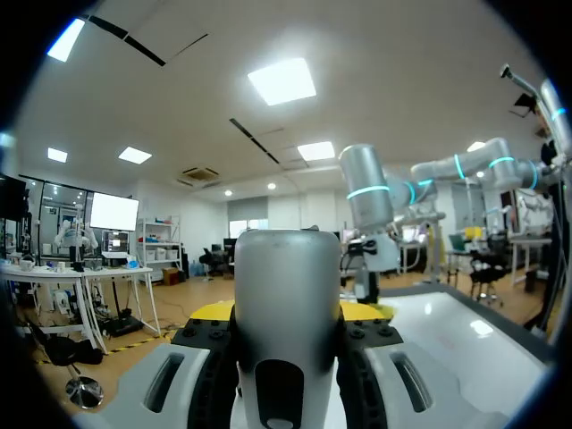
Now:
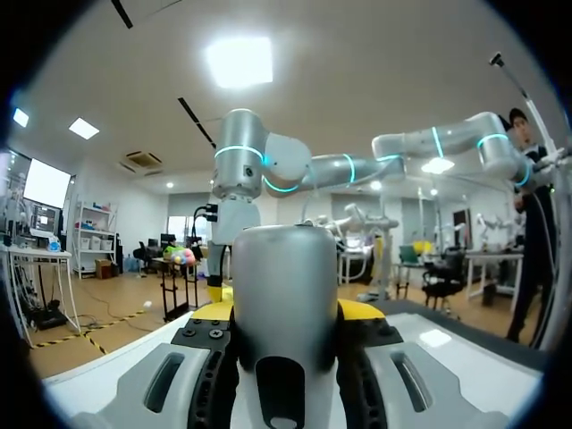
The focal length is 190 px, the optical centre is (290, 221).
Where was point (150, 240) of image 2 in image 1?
[214, 246]
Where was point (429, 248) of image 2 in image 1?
[479, 234]
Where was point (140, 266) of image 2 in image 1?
[206, 270]
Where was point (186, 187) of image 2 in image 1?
[244, 193]
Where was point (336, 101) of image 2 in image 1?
[376, 103]
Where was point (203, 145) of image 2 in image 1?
[258, 155]
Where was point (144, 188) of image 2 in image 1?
[203, 198]
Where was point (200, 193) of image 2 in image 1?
[259, 197]
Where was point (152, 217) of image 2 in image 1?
[213, 224]
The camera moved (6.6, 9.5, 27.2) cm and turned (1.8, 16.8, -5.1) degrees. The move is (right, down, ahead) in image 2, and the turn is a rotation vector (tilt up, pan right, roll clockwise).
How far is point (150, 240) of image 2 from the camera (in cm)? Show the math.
In image 1: (214, 246)
Lens distortion: too large to triangulate
Estimated depth ≈ 426.6 cm
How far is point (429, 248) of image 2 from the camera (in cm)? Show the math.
In image 1: (479, 234)
Lens distortion: too large to triangulate
Estimated depth ≈ 373.9 cm
